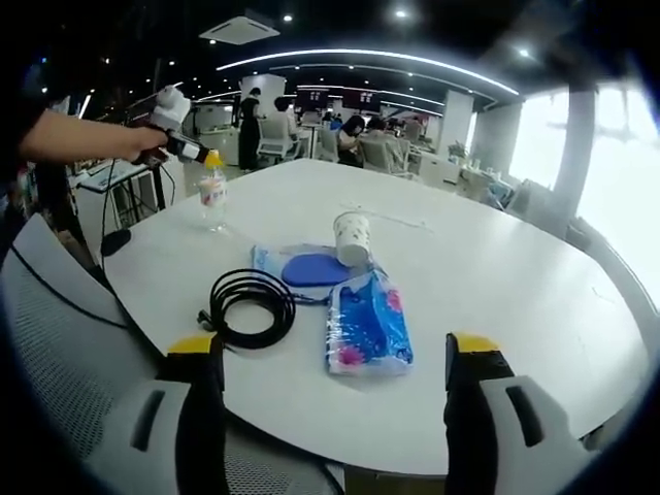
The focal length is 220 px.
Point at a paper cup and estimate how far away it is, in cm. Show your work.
Position in the image: (352, 236)
Edges: (352, 212), (352, 266)
Span in pixels = 266 - 212 = 54 px
True span ≈ 9.6 cm
Depth = focal length * true span / span in pixels = 220 * 9.6 / 54 = 39.1 cm
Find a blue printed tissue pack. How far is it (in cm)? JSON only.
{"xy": [367, 342], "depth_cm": 23.6}
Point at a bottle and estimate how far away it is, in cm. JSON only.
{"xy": [211, 186], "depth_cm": 38.8}
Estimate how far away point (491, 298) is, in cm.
34.3
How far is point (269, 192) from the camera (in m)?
0.683
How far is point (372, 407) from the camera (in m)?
0.180
